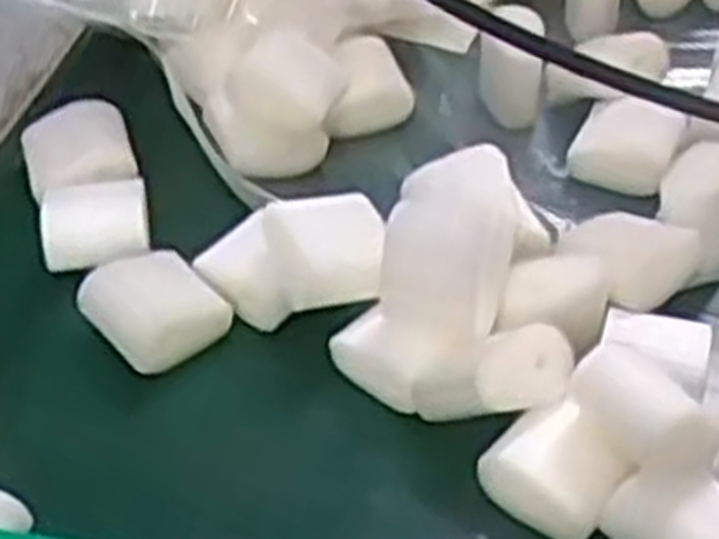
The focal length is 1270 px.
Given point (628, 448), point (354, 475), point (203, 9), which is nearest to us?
point (628, 448)

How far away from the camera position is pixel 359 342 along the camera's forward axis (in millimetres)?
388

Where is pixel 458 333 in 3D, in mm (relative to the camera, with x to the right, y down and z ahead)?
(29, 19, 374)

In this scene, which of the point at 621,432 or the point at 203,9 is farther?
the point at 203,9

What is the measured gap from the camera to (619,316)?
0.39 meters

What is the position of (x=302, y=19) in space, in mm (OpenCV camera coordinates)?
(-20, -90, 462)

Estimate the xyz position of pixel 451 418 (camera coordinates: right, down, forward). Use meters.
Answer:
(0.027, 0.043, 0.368)

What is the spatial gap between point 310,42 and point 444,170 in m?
0.09

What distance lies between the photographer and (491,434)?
358mm

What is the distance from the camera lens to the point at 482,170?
0.40 metres

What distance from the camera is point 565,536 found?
0.35m

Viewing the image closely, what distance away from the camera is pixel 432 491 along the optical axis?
14.39 inches

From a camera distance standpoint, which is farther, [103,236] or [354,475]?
[103,236]

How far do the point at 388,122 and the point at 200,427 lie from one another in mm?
147

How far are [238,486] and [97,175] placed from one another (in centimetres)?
12.6

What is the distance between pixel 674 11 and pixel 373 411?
0.26 meters

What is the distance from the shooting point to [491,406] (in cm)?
35.1

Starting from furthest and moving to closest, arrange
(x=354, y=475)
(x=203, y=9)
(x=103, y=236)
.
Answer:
(x=203, y=9), (x=103, y=236), (x=354, y=475)

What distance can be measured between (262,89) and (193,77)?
0.05 meters

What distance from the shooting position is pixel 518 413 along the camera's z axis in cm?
35.3

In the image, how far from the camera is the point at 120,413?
16.22 inches
